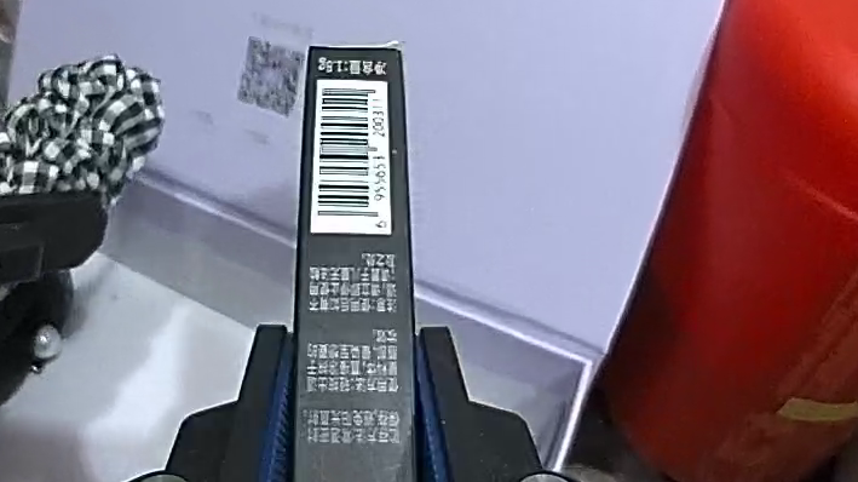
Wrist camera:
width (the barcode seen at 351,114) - 1.3 cm
